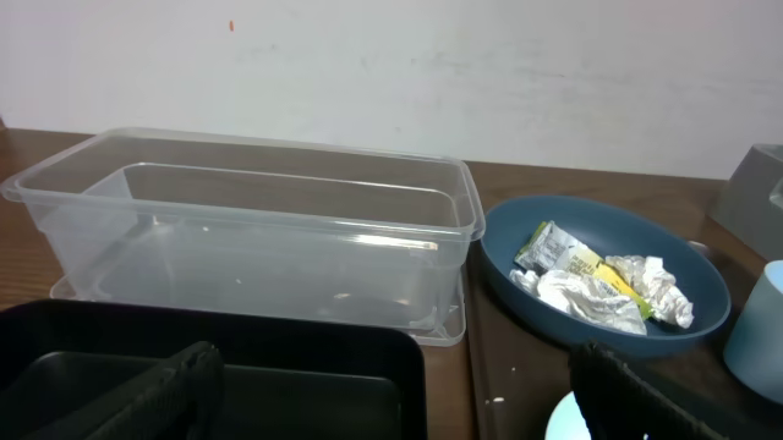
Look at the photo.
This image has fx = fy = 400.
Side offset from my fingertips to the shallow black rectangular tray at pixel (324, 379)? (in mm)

left: 47 millimeters

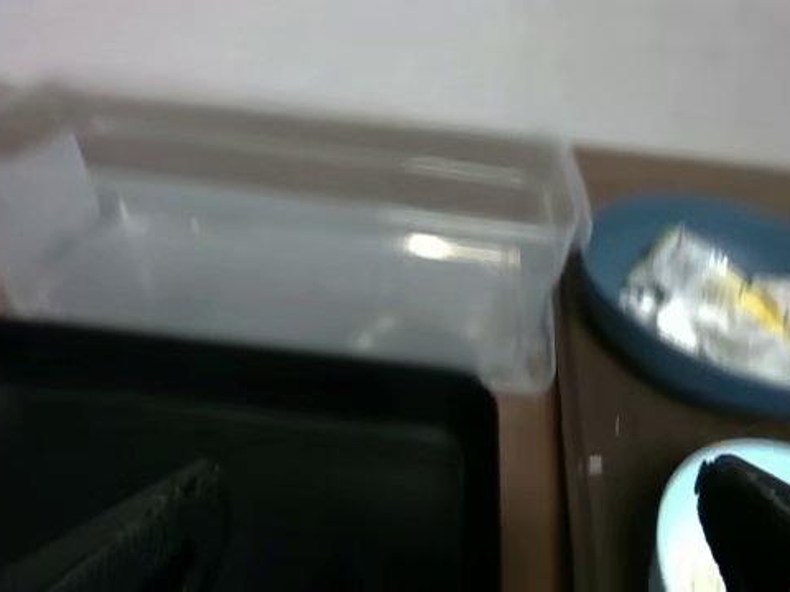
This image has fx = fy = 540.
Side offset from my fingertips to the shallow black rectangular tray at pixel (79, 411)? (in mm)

left: 186 millimeters

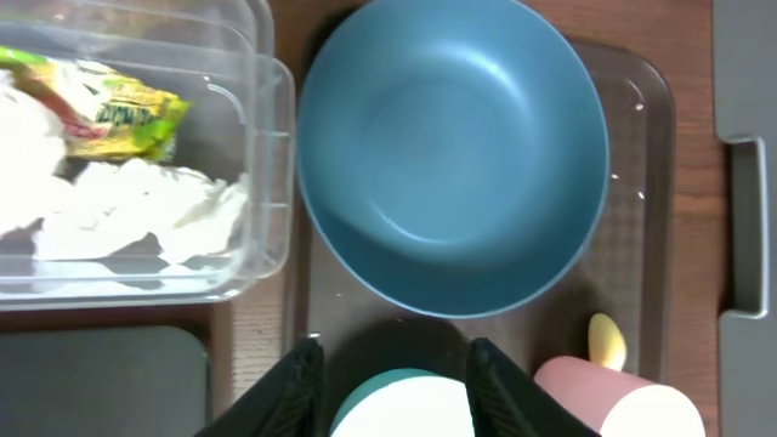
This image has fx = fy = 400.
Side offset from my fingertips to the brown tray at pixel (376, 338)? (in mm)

left: 10 millimeters

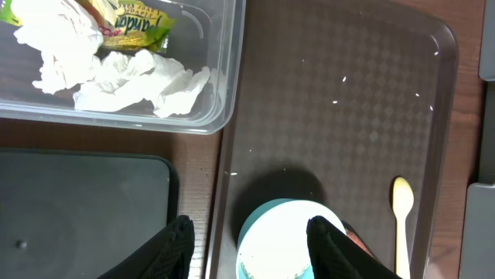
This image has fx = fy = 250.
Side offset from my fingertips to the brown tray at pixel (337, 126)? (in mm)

right: 107 millimeters

